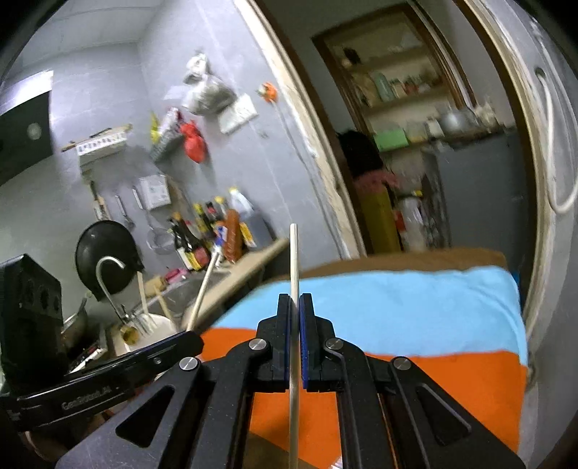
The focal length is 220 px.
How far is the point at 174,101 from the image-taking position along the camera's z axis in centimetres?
80.5

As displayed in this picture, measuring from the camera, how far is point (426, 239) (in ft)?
4.57

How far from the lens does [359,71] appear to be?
137.9cm

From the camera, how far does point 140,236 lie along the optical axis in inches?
33.72

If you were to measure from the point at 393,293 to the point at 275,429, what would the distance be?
0.807 feet

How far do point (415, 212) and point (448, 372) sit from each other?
1.42m

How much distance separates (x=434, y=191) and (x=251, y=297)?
126.7 cm

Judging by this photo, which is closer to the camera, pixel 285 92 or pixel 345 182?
pixel 285 92

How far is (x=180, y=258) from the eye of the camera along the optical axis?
93.5cm

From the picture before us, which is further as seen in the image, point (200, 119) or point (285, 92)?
point (200, 119)

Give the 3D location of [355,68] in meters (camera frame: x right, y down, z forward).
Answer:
(0.535, -1.446, 1.354)

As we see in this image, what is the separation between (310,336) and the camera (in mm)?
86

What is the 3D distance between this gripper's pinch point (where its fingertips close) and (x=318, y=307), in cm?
23.5

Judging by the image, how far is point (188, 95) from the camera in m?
0.65

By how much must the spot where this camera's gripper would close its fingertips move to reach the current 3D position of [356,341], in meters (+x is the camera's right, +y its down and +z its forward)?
(0.085, 0.092, 0.132)

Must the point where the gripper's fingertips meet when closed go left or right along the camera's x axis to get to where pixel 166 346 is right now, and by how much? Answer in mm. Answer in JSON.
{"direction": "left", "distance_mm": 86}

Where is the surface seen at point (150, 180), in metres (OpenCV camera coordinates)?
(-0.651, -0.292, 0.851)

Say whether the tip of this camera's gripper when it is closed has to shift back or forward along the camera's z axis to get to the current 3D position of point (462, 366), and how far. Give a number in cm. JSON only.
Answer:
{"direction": "forward", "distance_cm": 2.5}

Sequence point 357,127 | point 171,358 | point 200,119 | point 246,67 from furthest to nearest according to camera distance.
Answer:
point 357,127 > point 200,119 > point 246,67 > point 171,358

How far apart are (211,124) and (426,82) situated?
5.384ft

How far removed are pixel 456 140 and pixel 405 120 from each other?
90.0 cm

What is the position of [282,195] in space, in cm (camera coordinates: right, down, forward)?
(-2.9, -16.7, 76.8)

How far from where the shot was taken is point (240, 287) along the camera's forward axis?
64.9cm

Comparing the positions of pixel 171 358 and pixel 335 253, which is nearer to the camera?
pixel 171 358

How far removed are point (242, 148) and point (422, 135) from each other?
4.692 ft

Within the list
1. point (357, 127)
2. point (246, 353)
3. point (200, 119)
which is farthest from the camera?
point (357, 127)

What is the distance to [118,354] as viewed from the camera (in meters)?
0.44
